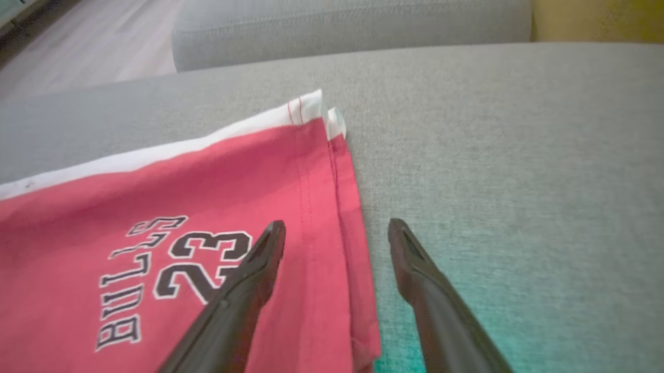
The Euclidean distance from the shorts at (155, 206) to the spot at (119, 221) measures 0.022m.
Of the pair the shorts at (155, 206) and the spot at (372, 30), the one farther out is the spot at (372, 30).
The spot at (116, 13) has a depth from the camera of 1.410m.
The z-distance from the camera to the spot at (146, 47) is 1.125m.
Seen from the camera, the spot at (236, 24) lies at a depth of 0.354m.
